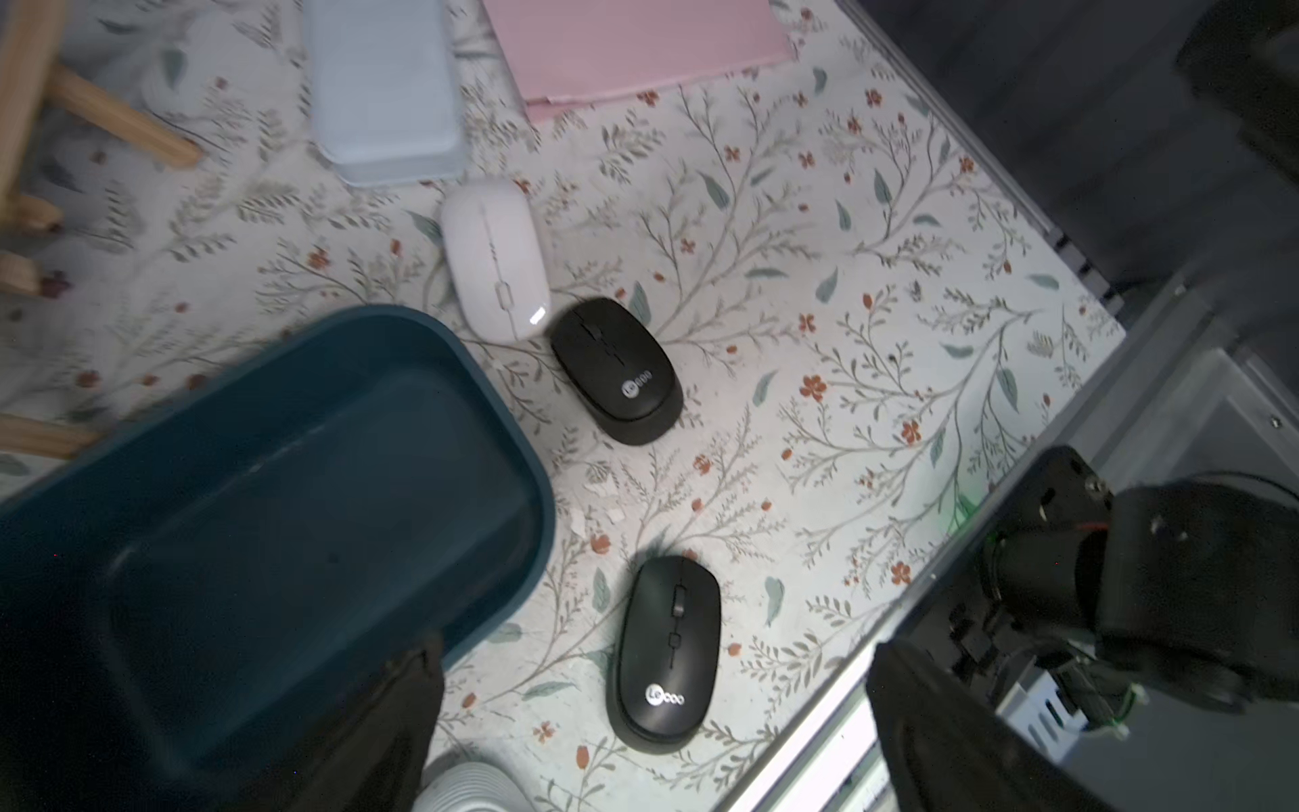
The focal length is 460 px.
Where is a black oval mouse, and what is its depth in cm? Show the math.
Position in the image: (668, 633)
Endpoints: (619, 645), (718, 664)
Span in pixels = sqrt((718 - 619)^2 + (664 - 645)^2) = 101 px
True span: about 5.6 cm
Distance = focal length * true span / span in pixels = 460 * 5.6 / 101 = 25.5 cm
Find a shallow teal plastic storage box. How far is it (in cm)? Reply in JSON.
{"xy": [281, 527], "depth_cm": 25.6}
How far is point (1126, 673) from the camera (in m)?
0.21
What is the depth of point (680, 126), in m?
0.35
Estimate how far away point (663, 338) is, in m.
0.32
